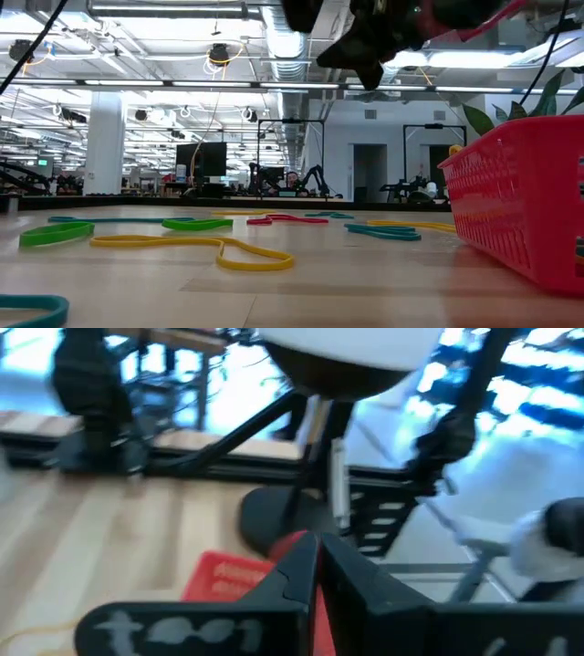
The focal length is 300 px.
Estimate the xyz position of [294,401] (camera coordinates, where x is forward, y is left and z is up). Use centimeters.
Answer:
(45.5, -0.2, 14.5)

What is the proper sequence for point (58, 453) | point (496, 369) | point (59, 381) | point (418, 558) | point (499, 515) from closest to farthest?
point (59, 381)
point (58, 453)
point (496, 369)
point (418, 558)
point (499, 515)

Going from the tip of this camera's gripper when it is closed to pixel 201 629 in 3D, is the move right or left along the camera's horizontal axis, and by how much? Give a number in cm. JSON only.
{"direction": "left", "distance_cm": 2.1}

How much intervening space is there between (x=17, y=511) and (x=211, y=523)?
0.236m

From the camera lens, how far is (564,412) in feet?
12.069

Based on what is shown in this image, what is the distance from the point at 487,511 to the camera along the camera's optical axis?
2483 millimetres

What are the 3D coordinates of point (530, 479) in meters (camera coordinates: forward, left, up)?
(3.340, -2.692, 0.177)

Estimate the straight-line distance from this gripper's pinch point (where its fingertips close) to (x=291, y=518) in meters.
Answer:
0.321

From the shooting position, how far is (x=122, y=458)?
0.457 m

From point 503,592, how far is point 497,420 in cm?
311.6

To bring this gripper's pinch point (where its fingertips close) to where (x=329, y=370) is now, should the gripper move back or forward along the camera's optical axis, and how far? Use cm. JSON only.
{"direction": "forward", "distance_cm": 15.9}

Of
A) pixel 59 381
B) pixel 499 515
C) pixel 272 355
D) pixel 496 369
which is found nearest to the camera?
pixel 272 355

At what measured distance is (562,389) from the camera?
3580 millimetres

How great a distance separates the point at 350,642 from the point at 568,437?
5.204 metres

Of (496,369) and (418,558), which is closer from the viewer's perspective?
(496,369)

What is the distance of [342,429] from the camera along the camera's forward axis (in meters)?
0.497

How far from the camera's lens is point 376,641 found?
0.057 meters

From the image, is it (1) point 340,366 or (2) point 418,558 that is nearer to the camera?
(1) point 340,366

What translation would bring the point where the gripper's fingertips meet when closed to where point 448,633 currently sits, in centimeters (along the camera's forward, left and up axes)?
(-7.3, -0.9, 0.2)

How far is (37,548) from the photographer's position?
33.0cm

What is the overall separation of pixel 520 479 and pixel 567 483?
0.758m

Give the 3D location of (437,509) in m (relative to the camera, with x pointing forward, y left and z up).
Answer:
(2.336, -1.138, -0.116)

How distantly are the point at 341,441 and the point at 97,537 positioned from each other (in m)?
0.387

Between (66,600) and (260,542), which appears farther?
(260,542)

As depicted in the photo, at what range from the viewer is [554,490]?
3249 millimetres

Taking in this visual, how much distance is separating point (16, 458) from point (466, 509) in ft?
8.994

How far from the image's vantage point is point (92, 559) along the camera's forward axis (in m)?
0.336
